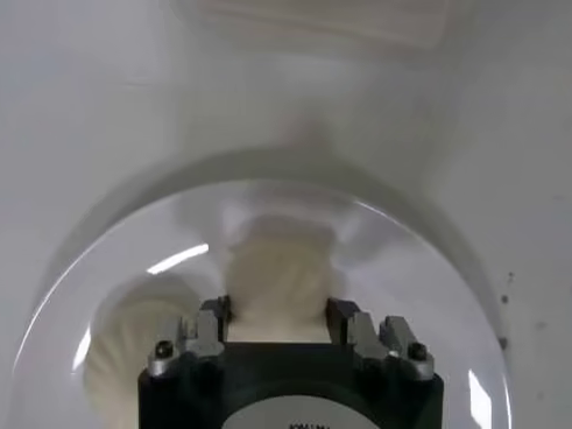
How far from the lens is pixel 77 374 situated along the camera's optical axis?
233 millimetres

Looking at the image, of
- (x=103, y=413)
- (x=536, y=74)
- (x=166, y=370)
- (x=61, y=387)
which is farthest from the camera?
(x=536, y=74)

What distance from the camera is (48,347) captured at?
22.3 cm

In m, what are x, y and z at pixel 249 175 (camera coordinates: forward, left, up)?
(0.250, 0.024, 0.026)

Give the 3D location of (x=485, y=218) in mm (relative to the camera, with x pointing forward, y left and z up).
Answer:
(265, -133, -3)

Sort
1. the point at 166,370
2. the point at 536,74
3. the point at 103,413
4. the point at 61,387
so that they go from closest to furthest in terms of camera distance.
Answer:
the point at 166,370 < the point at 103,413 < the point at 61,387 < the point at 536,74

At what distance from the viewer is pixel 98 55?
23.8 cm

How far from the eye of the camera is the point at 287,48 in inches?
9.77

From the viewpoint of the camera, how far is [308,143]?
9.93 inches

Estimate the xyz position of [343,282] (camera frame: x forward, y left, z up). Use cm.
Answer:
(25.0, -3.6, -4.4)

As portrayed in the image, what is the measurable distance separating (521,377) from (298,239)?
0.186m

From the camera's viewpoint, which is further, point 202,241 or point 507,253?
point 507,253

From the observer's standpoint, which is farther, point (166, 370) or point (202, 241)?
point (202, 241)

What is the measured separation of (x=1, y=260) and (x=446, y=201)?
29.9cm

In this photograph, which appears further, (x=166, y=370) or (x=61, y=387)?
(x=61, y=387)

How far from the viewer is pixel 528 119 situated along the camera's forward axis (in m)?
0.264

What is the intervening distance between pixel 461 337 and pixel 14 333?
11.58 inches

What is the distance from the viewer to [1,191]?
0.236m

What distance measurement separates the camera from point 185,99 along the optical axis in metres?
0.244

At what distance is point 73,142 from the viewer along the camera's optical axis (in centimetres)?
23.9

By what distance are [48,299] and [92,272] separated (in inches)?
1.17

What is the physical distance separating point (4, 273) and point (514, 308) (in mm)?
345

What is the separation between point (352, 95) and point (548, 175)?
0.468 ft
